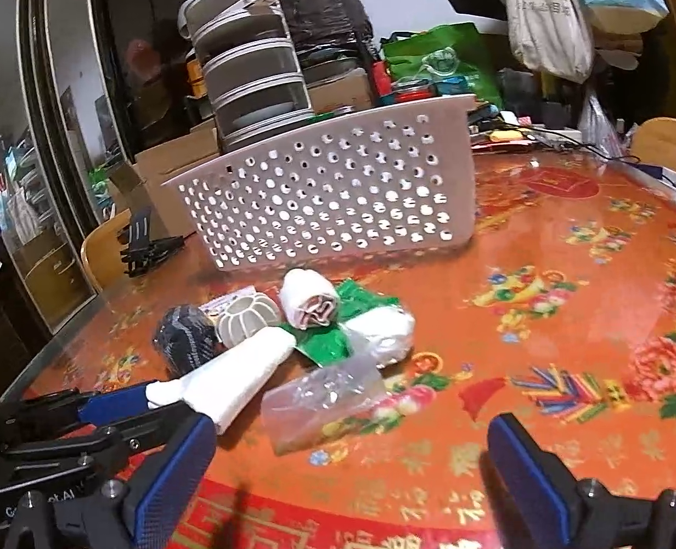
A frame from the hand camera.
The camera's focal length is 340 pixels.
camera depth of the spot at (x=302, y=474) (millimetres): 128
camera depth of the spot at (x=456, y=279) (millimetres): 230
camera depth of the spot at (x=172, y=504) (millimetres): 67
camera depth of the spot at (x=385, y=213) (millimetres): 255
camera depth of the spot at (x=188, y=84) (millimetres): 1192
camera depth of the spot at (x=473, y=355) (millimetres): 162
